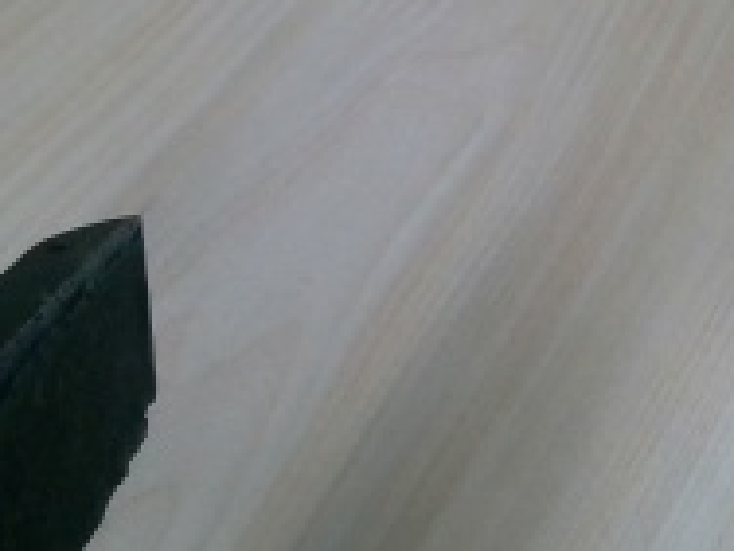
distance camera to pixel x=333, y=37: 22.1 centimetres
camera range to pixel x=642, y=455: 18.3 centimetres
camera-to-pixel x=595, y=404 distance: 18.7 centimetres
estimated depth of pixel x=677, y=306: 19.5 centimetres
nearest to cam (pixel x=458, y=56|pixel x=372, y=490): pixel x=372, y=490
